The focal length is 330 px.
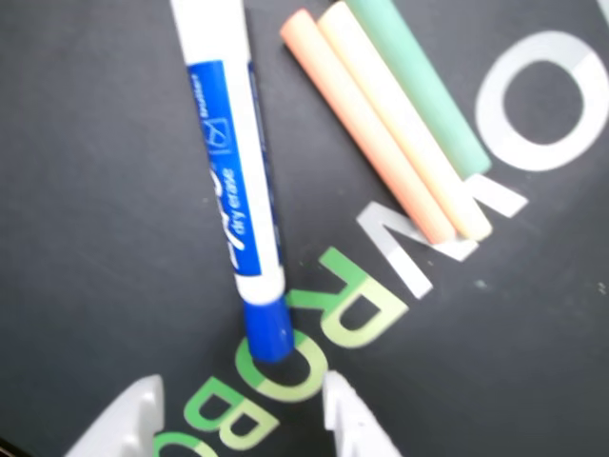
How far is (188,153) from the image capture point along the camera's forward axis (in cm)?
11.3

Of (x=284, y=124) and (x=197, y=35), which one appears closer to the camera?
(x=197, y=35)

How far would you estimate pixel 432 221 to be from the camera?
108 mm

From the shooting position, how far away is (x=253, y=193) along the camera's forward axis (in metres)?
0.10

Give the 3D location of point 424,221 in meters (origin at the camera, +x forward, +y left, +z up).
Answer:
(0.108, -0.040, 0.004)

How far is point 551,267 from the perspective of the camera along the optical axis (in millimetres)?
121

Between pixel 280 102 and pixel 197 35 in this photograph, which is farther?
pixel 280 102

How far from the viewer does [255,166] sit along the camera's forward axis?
0.10 meters

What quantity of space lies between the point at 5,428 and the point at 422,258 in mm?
234

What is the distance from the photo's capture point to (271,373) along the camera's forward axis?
147mm

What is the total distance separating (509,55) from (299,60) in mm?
62

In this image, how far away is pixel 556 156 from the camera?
10.7 centimetres

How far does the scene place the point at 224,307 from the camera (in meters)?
0.14

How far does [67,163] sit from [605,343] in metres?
0.22

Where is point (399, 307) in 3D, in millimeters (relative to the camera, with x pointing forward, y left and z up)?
(130, -38, -29)

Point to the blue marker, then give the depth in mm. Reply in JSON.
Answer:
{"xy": [233, 171], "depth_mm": 97}

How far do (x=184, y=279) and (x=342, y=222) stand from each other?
6.6 centimetres

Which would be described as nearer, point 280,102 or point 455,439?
point 280,102
